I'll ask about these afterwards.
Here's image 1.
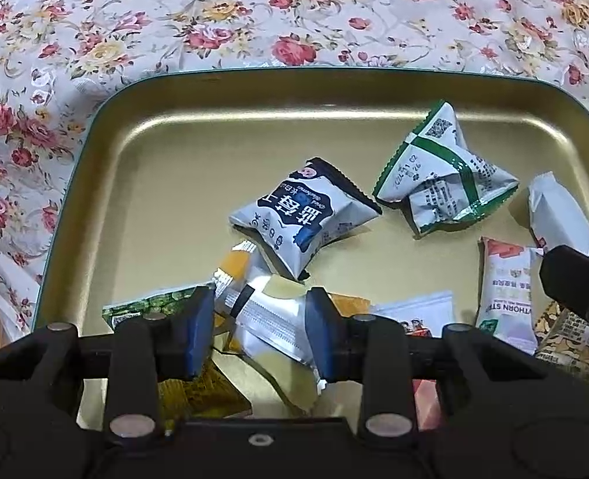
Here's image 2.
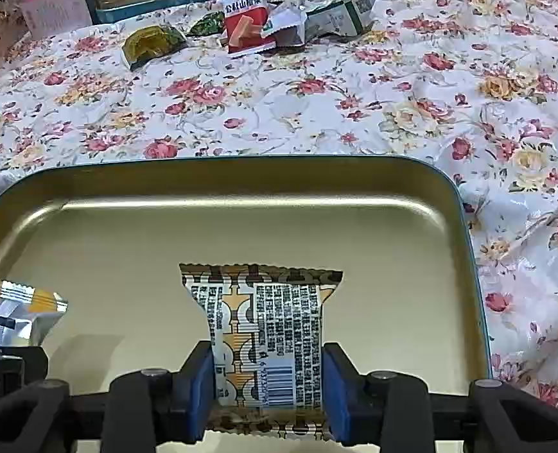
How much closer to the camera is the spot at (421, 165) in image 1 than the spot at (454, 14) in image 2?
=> 8.2 inches
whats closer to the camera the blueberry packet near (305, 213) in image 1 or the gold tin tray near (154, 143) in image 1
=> the blueberry packet
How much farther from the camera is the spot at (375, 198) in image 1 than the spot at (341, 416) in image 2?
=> 5.3 inches
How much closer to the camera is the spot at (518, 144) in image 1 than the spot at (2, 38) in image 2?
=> 11.6 inches
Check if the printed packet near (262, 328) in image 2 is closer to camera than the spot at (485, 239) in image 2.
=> yes
